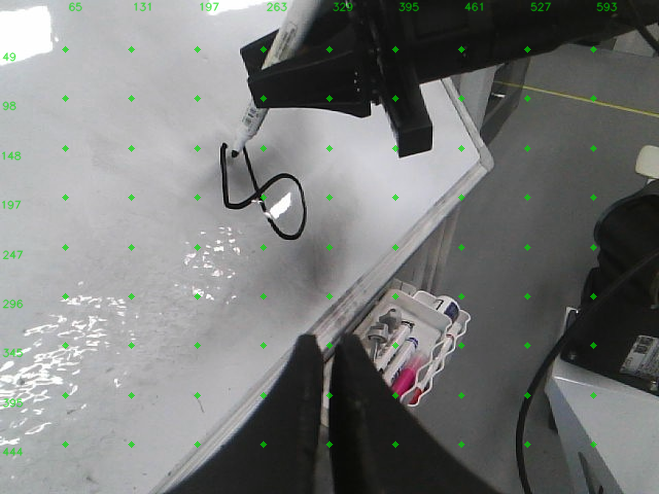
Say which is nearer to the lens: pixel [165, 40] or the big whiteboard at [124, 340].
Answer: The big whiteboard at [124, 340] is nearer the lens.
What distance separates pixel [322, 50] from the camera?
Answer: I'd estimate 29.1 centimetres.
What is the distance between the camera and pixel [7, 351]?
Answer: Close to 23.2 centimetres.
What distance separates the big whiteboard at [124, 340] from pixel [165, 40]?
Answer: My estimate is 19.9 centimetres.
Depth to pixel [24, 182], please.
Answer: Around 25.6 centimetres.
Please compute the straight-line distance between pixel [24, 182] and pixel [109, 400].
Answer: About 11.7 centimetres.
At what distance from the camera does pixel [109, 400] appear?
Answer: 25.7 centimetres.
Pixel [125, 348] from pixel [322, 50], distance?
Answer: Estimated: 19.6 centimetres.
